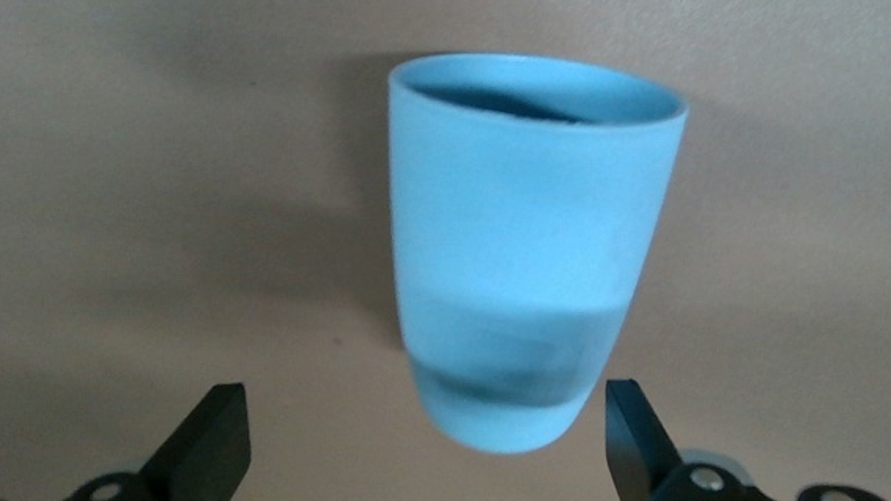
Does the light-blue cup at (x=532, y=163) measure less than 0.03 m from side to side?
no
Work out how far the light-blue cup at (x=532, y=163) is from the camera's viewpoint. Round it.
14 cm
